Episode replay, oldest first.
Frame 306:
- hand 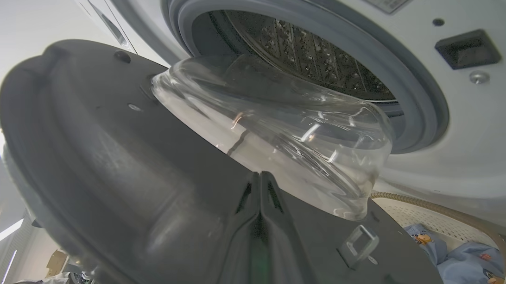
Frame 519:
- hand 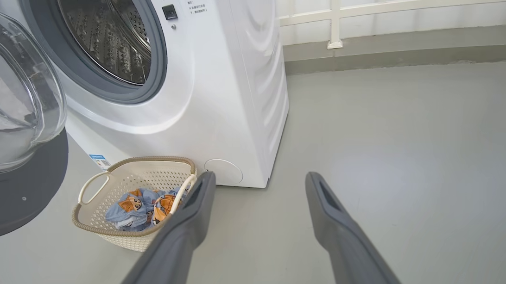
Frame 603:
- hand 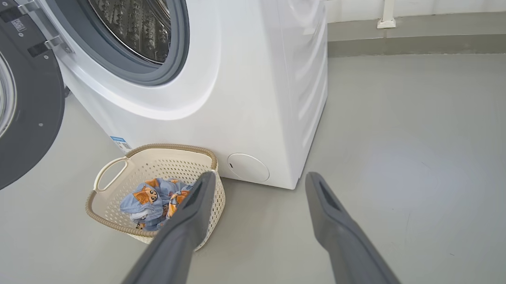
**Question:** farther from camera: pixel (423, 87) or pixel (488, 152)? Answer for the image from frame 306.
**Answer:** pixel (488, 152)

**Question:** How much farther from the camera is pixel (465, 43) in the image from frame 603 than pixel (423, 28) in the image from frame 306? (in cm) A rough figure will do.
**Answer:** 67 cm

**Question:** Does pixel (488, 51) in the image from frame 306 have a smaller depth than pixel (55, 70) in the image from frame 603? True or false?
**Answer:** true

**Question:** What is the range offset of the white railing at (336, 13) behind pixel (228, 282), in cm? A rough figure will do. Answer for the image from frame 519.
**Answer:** 56 cm

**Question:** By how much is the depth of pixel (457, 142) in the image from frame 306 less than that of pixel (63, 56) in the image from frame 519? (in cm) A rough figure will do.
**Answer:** 31 cm

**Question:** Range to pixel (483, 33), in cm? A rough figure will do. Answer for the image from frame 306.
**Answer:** 9 cm

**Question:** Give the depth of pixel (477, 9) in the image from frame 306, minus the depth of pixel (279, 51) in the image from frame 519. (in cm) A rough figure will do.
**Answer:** -61 cm

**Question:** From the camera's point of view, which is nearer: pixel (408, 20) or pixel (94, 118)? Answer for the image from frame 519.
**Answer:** pixel (94, 118)

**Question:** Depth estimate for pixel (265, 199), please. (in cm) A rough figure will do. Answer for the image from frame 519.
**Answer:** 59 cm

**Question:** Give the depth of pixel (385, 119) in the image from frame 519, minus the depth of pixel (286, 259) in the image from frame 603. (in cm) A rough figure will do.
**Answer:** 30 cm

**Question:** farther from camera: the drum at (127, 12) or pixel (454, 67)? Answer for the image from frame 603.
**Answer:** pixel (454, 67)

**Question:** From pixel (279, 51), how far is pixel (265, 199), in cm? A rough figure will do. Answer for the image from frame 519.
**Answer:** 44 cm

